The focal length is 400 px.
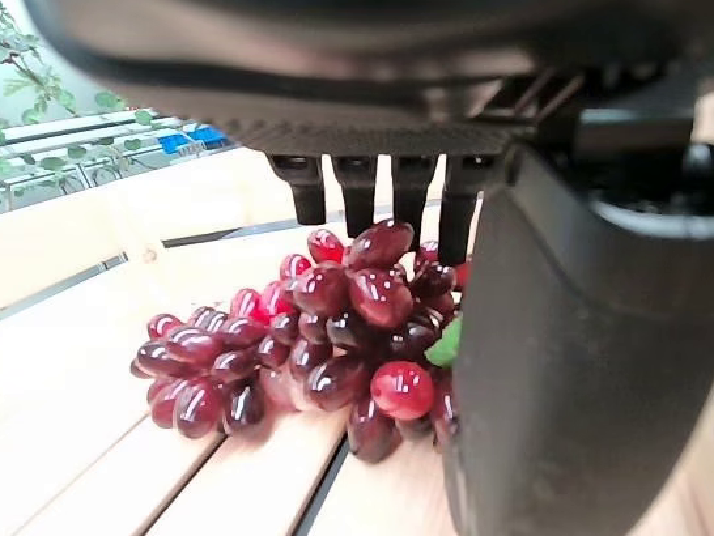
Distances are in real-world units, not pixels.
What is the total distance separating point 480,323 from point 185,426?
0.497 feet

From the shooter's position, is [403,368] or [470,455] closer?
[470,455]

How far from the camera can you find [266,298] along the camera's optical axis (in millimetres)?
196

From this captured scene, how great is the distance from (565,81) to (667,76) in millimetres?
14

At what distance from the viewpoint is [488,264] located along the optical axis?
0.220 ft

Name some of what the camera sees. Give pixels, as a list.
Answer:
- grapes (307, 344)

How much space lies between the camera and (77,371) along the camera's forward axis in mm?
274

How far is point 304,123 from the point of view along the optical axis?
67 millimetres

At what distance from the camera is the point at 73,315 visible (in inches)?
12.31

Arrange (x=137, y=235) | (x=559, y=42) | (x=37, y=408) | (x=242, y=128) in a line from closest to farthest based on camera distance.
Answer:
(x=559, y=42)
(x=242, y=128)
(x=37, y=408)
(x=137, y=235)

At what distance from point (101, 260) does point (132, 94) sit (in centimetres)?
33.2

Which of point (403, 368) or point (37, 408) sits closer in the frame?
point (403, 368)

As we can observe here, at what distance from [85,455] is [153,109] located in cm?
19.1

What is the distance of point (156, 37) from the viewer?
55 mm

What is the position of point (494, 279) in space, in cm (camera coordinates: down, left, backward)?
(0.2, -2.3, -6.6)

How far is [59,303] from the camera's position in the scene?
311 mm

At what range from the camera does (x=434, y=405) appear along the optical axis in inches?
5.23

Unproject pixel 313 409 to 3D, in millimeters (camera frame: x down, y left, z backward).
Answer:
(62, 19, -175)
